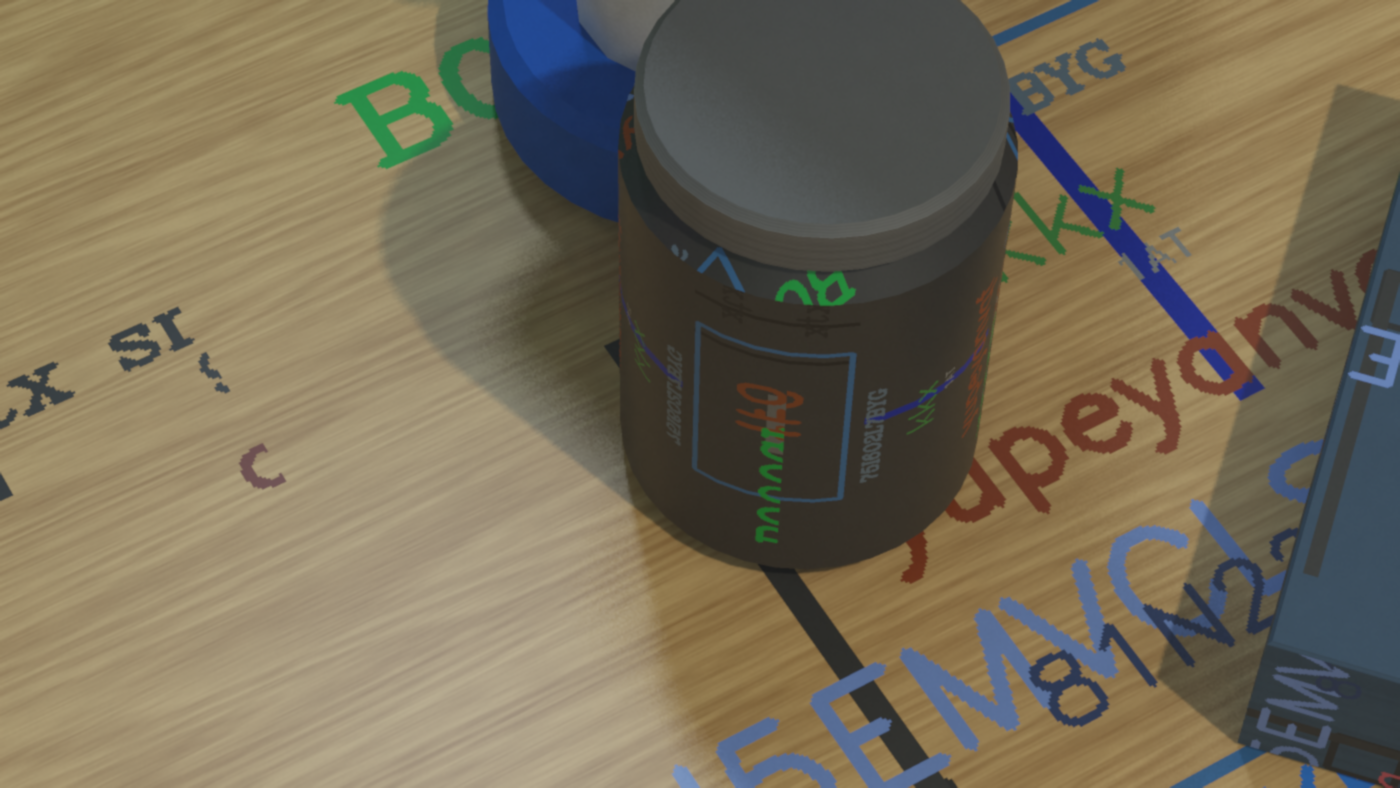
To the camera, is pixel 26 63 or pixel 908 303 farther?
pixel 26 63

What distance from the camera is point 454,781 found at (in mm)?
727

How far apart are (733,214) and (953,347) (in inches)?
2.73

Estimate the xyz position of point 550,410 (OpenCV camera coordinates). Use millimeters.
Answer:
(-36, 4, 785)

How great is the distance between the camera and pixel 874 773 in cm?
73.0

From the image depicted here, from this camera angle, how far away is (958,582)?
0.759 meters

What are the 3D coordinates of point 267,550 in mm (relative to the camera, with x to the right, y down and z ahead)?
(-100, 36, 761)

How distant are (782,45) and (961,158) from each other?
0.047 metres

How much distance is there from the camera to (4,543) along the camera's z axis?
761 millimetres

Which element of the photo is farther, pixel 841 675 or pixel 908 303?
pixel 841 675

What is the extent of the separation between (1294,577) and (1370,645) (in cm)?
2.2

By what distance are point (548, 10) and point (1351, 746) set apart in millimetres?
265

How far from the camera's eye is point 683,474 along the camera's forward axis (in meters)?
0.740

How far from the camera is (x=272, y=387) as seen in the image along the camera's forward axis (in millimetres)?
787

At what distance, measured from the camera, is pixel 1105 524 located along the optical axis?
769 mm

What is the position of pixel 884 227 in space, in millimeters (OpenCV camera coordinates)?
(37, -33, 659)

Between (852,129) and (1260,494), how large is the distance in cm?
16.4

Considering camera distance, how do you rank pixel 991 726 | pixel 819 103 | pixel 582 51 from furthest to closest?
pixel 582 51 > pixel 991 726 > pixel 819 103

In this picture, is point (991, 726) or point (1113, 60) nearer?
point (991, 726)

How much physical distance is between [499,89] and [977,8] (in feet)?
0.432

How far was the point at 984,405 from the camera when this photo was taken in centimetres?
78.8

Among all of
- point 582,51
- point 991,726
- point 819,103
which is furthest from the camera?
point 582,51

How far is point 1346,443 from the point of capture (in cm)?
72.9
